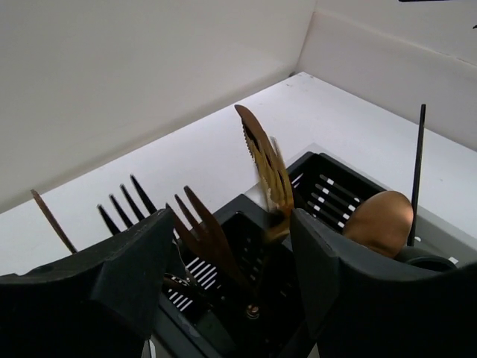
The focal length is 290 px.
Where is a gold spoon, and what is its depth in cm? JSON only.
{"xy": [380, 224], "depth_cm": 15.8}
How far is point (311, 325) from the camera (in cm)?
10.9
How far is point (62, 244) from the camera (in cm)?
30.3
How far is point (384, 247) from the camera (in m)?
0.153
